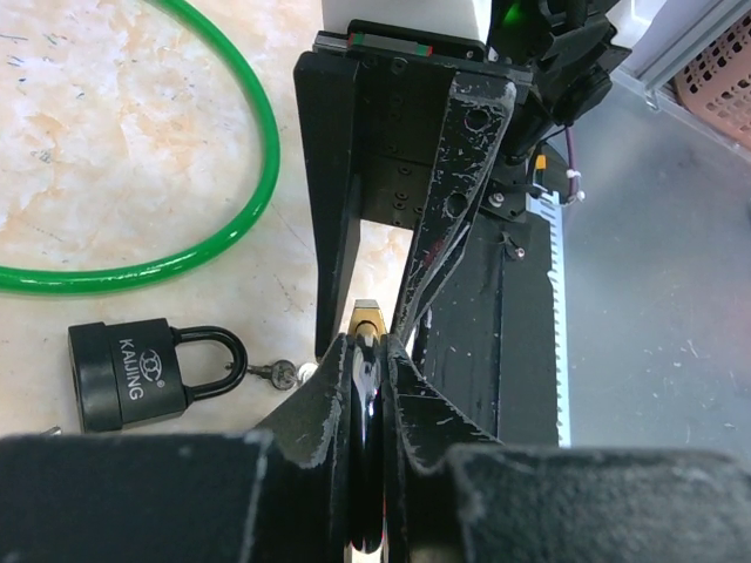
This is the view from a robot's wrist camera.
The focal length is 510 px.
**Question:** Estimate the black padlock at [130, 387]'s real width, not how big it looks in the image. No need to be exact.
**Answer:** 5 centimeters wide.

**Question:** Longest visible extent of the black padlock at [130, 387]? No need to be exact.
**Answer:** 9 centimeters, roughly.

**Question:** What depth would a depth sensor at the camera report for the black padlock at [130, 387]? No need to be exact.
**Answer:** 25 centimeters, roughly.

